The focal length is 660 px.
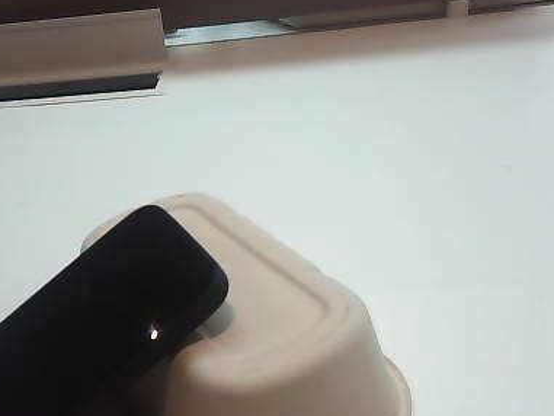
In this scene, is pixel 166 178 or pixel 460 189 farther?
pixel 166 178

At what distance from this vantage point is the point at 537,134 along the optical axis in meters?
0.502

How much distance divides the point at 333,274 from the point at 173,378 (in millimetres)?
143

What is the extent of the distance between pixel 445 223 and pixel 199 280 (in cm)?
20.3

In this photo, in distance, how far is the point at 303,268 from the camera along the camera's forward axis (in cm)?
29.7

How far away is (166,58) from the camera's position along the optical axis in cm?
73.2

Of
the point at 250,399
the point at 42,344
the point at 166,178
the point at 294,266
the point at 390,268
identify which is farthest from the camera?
the point at 166,178

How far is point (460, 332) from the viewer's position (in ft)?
1.072

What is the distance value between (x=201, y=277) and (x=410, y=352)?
0.118 m

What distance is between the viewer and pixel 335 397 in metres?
0.251

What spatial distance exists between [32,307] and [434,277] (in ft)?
0.687

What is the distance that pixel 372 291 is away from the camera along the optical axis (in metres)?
0.358

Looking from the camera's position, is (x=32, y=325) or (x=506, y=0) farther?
(x=506, y=0)

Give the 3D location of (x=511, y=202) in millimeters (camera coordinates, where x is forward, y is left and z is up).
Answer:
(423, -143, 3)

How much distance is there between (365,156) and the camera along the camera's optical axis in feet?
1.620

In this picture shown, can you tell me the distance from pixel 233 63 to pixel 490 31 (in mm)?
265

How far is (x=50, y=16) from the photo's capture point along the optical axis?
0.736m

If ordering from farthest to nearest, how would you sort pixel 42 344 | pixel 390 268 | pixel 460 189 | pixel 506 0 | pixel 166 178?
pixel 506 0
pixel 166 178
pixel 460 189
pixel 390 268
pixel 42 344

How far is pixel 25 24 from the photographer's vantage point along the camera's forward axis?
709mm

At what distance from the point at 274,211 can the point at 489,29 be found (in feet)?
1.322

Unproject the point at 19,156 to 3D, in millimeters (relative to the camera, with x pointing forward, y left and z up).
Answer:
(544, 217, 44)

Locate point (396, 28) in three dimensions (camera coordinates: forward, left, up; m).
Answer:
(0.753, -0.130, 0.197)

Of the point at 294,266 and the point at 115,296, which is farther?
the point at 294,266
